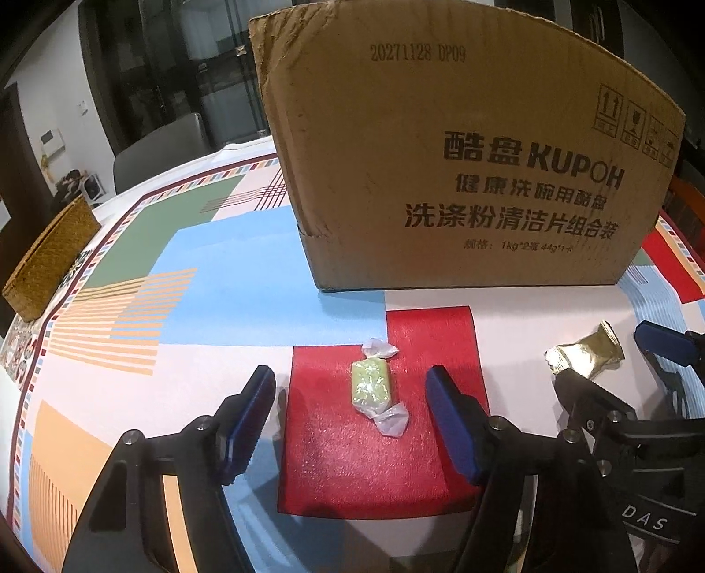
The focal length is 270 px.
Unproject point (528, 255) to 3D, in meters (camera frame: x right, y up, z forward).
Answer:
(0.099, 0.024, 0.125)

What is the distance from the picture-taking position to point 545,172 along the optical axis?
8.5 centimetres

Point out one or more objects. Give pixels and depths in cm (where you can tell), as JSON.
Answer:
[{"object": "large cardboard box", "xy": [445, 153], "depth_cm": 8.9}, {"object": "woven basket", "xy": [48, 260]}, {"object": "clear twist wrapper", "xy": [372, 384]}, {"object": "grey chair", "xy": [154, 149], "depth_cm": 52.7}, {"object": "patterned tablecloth", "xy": [212, 273], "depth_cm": 19.4}]

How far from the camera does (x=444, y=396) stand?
0.090 m

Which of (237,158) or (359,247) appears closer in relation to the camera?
(359,247)

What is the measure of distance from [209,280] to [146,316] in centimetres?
6.4

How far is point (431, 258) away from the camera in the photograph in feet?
0.442

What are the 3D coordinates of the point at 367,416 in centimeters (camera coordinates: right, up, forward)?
(0.8, -5.2, 11.4)

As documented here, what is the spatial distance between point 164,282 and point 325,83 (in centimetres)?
21.1

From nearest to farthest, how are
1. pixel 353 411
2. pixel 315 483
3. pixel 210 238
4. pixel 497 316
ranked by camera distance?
pixel 315 483
pixel 353 411
pixel 497 316
pixel 210 238

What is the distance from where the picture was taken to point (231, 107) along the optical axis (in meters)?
1.060

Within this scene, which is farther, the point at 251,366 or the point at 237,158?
the point at 237,158

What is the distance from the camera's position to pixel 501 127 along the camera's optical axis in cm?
7.5

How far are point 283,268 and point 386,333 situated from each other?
0.291 feet

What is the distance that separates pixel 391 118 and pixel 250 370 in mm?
135

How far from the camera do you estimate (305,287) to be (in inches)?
6.69

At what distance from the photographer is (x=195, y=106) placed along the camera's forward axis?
100.0 centimetres

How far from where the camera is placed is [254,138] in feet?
3.979
